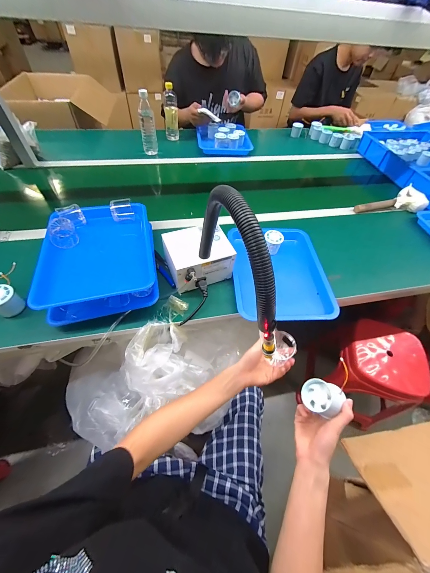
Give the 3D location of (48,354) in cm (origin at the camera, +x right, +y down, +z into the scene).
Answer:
(-49.6, 20.3, 67.1)

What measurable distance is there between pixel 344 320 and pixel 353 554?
758 mm

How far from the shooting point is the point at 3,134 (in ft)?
2.731

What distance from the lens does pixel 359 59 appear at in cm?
121.9

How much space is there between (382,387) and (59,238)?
1.120m

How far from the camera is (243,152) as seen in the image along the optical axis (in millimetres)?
1129

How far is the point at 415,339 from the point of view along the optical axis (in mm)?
874

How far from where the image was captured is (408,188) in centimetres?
89.3

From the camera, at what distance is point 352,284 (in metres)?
0.945

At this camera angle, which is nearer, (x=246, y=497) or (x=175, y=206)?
(x=246, y=497)

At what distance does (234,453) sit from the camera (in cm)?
56.4

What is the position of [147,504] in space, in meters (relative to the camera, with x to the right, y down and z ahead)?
(-0.116, 0.376, 0.389)

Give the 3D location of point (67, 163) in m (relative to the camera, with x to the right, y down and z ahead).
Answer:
(-0.643, -0.534, 0.983)

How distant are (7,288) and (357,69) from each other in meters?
2.009

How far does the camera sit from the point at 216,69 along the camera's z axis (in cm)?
111.0

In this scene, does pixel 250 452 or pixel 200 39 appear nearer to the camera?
pixel 250 452

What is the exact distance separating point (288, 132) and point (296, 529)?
158.2 cm

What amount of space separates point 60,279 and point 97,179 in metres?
0.756

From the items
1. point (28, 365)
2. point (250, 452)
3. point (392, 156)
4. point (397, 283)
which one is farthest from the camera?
point (392, 156)

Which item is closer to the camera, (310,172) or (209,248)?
(209,248)

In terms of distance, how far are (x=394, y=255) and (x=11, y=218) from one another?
1.857m

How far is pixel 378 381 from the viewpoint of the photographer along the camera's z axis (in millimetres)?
804

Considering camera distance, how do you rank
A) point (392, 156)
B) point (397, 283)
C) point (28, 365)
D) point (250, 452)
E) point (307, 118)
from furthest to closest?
point (307, 118) → point (392, 156) → point (397, 283) → point (28, 365) → point (250, 452)
